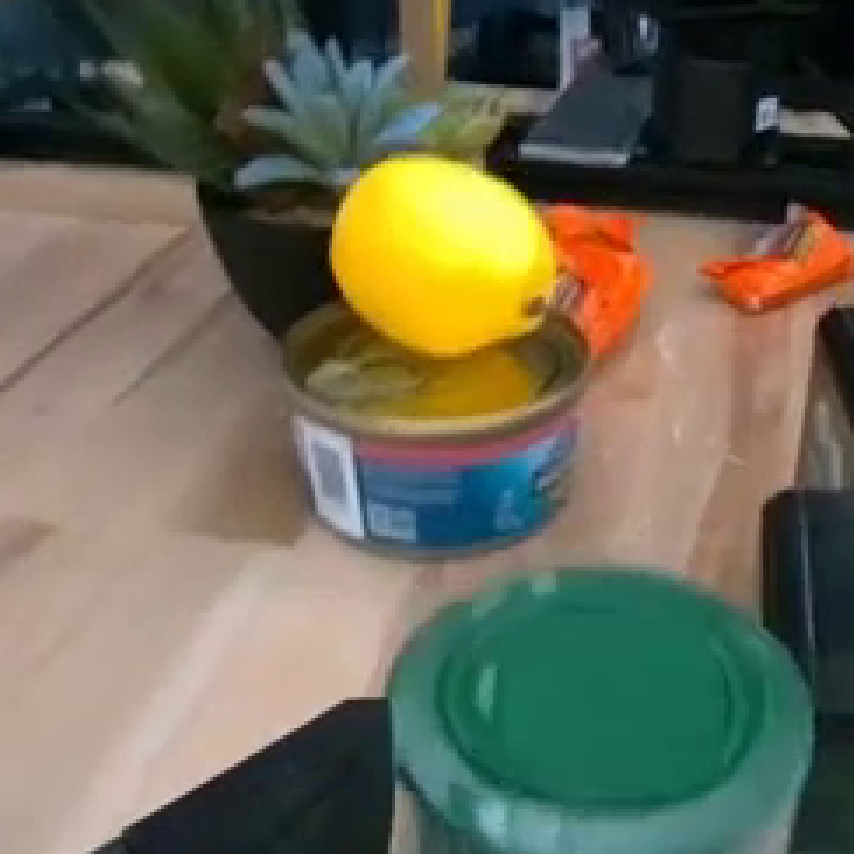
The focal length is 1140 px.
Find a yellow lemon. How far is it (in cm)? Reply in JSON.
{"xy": [442, 257], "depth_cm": 29.4}
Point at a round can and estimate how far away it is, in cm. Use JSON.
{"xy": [432, 446], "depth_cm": 29.1}
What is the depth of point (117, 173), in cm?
56.5
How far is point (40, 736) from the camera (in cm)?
26.0
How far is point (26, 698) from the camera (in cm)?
27.1
